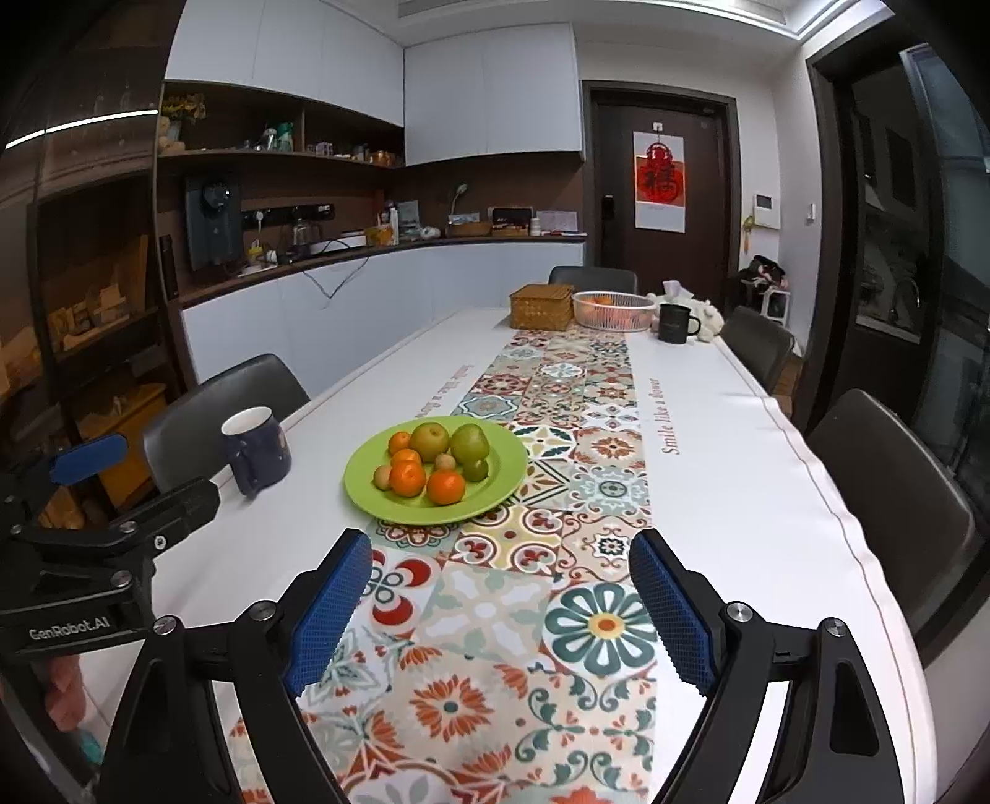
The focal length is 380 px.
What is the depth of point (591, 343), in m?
0.909
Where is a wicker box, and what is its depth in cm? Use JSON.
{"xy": [538, 305], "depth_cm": 99.7}
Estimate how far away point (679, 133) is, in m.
1.684
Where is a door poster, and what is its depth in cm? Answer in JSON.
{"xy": [658, 154], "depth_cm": 180.5}
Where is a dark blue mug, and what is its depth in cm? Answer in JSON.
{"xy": [259, 456], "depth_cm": 41.0}
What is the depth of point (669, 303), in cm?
93.2
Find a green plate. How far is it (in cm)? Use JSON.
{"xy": [507, 462], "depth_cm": 45.0}
